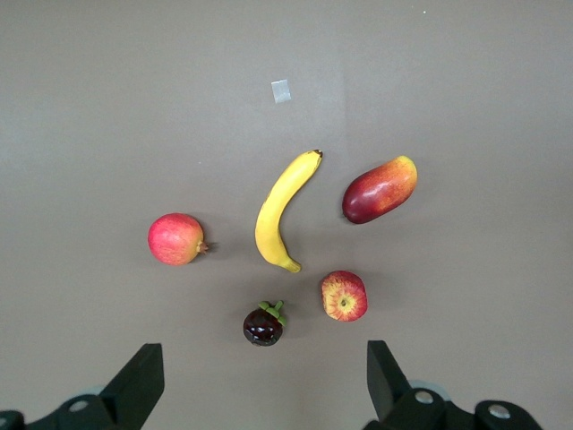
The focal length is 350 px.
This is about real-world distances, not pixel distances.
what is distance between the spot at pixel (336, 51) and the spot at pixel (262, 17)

About 115 millimeters.

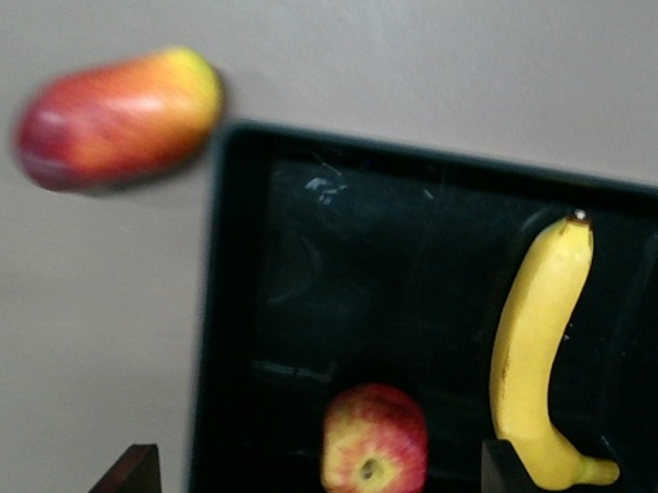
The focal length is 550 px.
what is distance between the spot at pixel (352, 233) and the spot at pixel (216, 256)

About 111 millimeters.

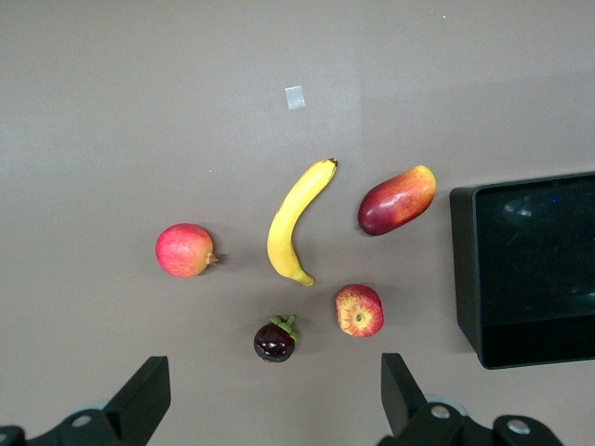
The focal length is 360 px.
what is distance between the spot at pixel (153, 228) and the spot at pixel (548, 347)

About 581 millimeters.

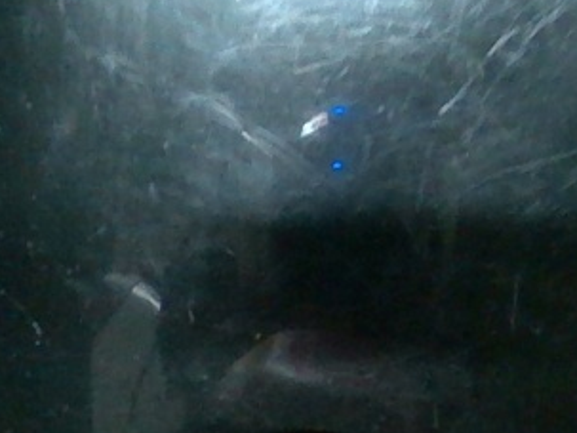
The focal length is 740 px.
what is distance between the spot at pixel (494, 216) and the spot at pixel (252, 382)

About 65 millimeters.

